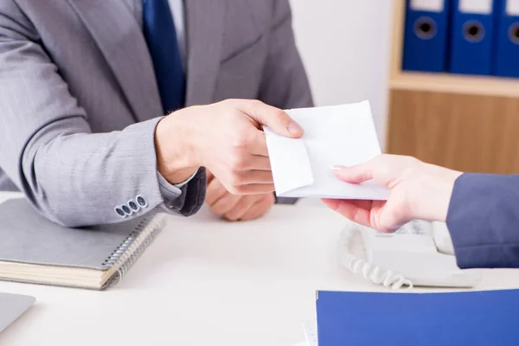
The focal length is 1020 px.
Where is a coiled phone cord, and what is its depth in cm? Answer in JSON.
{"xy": [368, 266], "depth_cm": 147.3}
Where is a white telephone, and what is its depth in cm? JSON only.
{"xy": [405, 257], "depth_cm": 149.6}
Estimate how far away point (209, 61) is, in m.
1.875
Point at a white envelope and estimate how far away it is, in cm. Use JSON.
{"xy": [325, 153], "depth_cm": 138.3}
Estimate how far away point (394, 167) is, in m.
1.362
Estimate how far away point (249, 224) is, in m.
1.661
